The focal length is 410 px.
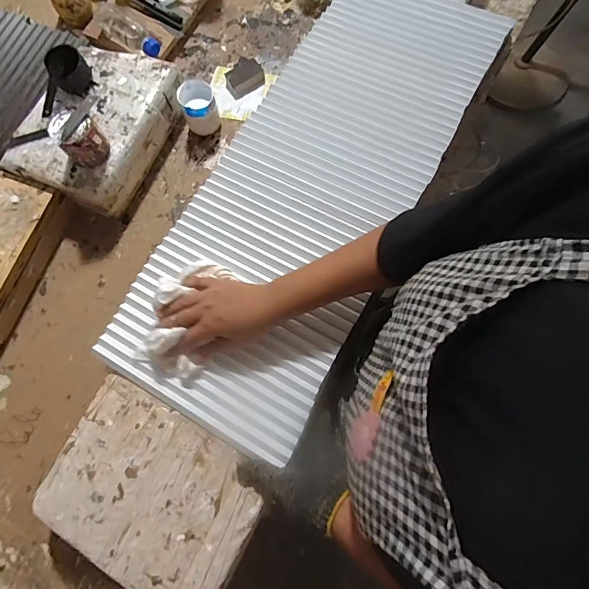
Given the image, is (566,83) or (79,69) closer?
(79,69)

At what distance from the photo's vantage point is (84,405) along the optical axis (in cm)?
62.4

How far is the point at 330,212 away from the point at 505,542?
43.3 centimetres

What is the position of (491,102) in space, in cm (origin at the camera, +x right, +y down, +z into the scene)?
(69.1, -67.7, 141.2)

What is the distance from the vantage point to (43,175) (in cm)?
61.3

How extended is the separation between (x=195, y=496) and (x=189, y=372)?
13.8cm

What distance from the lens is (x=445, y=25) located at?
63.4 centimetres

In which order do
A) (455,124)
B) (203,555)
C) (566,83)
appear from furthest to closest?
(566,83) > (455,124) > (203,555)

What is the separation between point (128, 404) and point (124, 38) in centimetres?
62.8

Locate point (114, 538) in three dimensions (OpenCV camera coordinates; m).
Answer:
(-0.207, 0.275, 0.500)

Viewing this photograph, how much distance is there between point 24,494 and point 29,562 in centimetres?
8.2

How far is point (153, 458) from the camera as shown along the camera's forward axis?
1.707ft

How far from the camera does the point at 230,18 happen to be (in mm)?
771

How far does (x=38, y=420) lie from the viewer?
0.621 m

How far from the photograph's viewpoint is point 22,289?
2.082 feet

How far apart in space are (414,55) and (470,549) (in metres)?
0.657

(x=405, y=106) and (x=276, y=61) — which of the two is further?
(x=276, y=61)

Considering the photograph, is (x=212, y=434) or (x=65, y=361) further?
(x=65, y=361)

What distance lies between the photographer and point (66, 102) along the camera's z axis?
2.090 feet

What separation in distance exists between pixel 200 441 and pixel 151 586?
149 millimetres

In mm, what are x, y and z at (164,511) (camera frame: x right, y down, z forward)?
(-151, 246, 502)

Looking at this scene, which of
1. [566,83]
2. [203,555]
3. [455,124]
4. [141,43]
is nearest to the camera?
[203,555]

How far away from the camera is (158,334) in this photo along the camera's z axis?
50.9 centimetres
